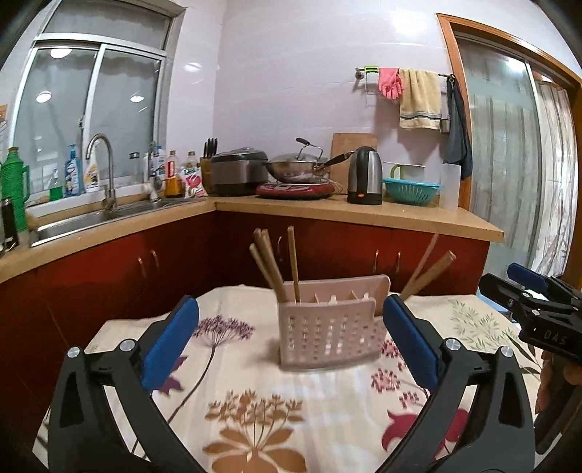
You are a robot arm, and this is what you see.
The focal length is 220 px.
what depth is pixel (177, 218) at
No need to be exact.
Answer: 750 mm.
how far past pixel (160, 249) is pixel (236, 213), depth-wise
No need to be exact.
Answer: 215 mm.
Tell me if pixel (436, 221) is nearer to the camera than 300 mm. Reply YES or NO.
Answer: NO.
